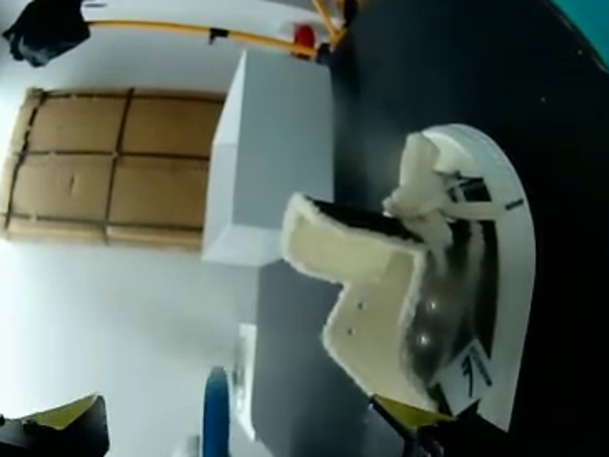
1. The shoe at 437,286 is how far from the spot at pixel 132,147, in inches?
~63.6 inches
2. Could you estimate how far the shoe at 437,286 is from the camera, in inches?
~6.8 inches
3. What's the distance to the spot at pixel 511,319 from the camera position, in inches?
~7.1 inches
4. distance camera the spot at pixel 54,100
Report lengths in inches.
~55.4 inches
